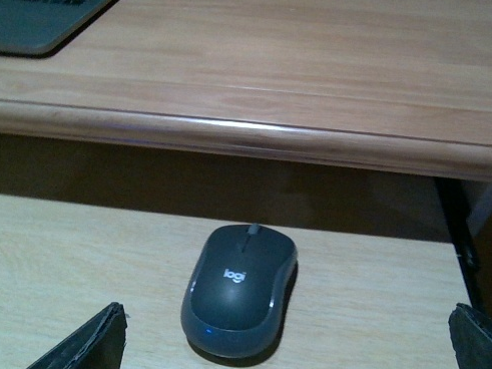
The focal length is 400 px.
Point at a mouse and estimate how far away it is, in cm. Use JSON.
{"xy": [234, 295], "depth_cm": 20.6}
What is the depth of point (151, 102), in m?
0.25
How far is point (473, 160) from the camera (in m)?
0.23
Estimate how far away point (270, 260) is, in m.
0.22
